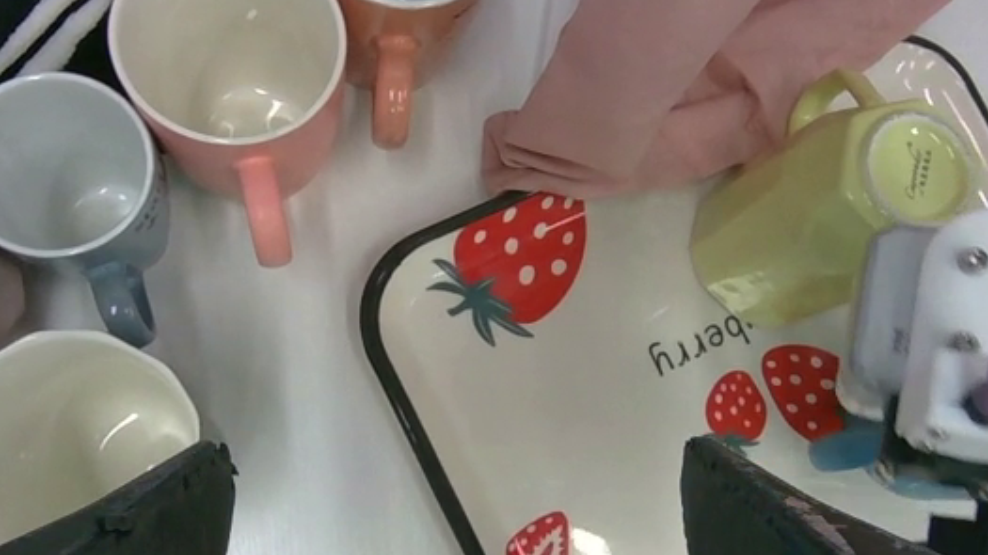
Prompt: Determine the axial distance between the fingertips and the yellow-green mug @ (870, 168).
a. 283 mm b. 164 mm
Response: b.

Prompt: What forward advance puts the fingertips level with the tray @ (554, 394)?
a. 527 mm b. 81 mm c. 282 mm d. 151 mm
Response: d.

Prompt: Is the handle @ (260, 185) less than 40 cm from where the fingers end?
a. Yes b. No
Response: a.

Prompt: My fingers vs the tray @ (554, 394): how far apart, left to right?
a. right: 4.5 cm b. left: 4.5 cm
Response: a.

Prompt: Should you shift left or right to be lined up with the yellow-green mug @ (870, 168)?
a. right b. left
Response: a.

